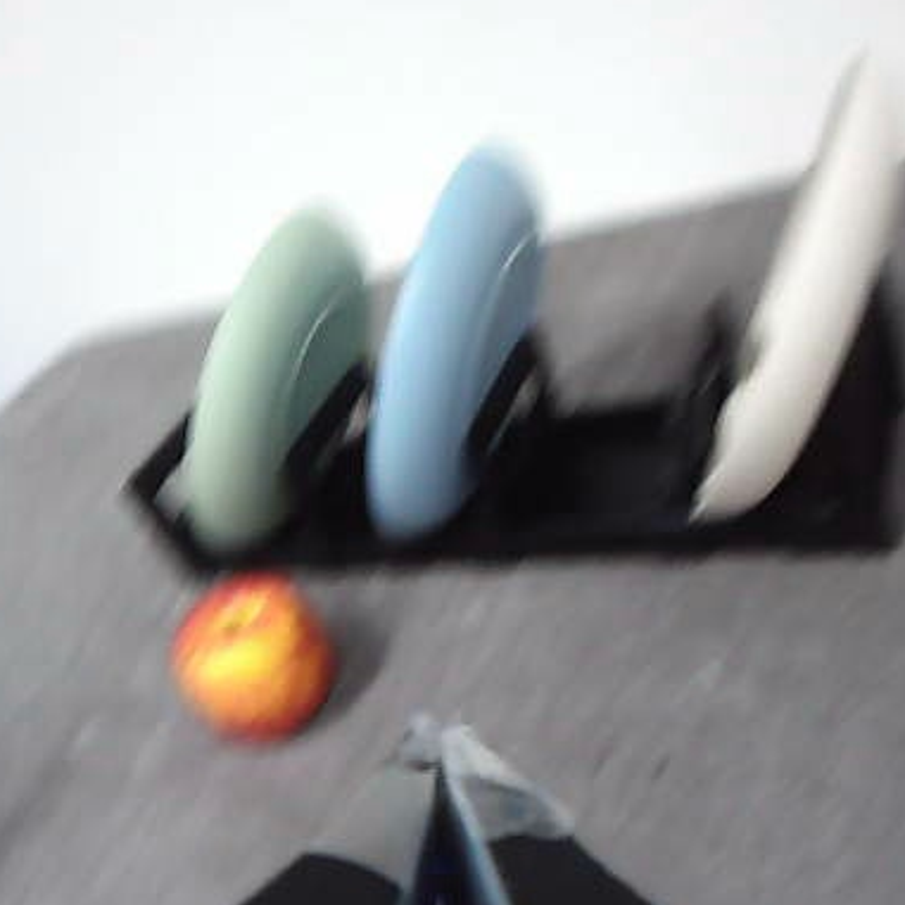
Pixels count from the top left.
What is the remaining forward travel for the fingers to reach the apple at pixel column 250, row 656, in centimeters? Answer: approx. 30.5 cm
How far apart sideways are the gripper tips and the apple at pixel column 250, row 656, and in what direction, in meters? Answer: 0.083 m to the left
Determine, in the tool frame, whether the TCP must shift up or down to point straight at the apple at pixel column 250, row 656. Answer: down
